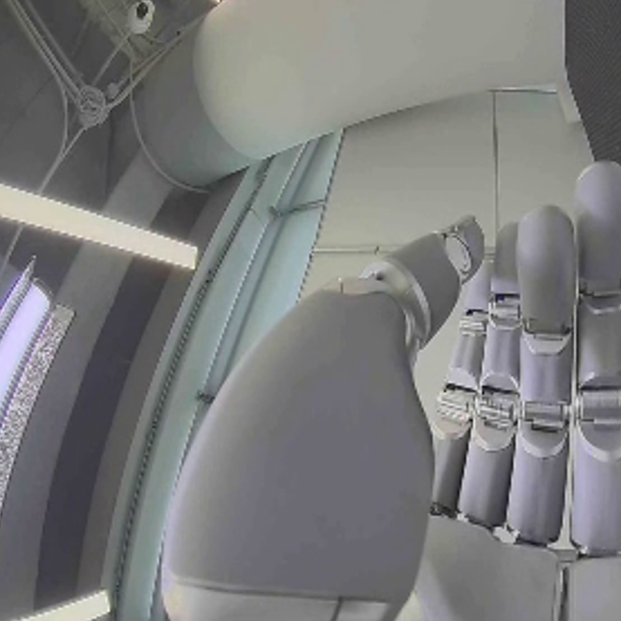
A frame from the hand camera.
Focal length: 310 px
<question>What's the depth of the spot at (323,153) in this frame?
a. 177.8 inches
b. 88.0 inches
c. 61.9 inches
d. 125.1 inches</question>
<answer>b</answer>
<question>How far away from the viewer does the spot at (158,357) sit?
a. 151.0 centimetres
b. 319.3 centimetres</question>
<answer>a</answer>
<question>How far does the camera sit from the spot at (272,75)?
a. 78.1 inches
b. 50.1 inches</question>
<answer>b</answer>
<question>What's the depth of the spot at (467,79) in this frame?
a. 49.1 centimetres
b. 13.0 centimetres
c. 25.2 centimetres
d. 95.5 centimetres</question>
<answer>d</answer>
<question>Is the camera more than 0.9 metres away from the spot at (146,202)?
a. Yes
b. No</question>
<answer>a</answer>
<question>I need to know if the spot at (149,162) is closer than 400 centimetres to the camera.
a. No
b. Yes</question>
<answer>b</answer>
